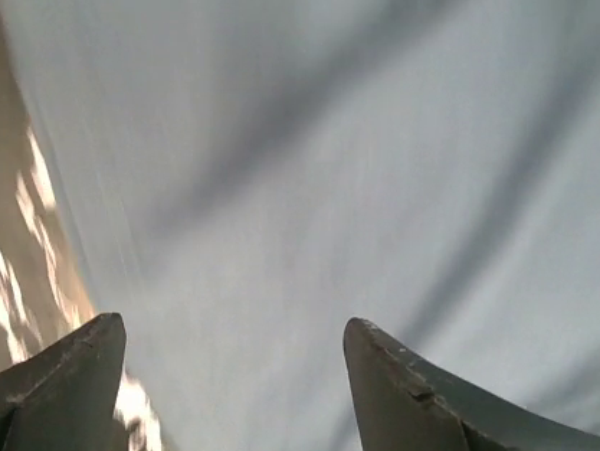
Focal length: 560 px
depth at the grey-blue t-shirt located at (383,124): 236 millimetres
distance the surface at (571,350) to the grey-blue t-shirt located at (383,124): 143 millimetres
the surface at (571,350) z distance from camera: 275 millimetres
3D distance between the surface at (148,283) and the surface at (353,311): 94 millimetres
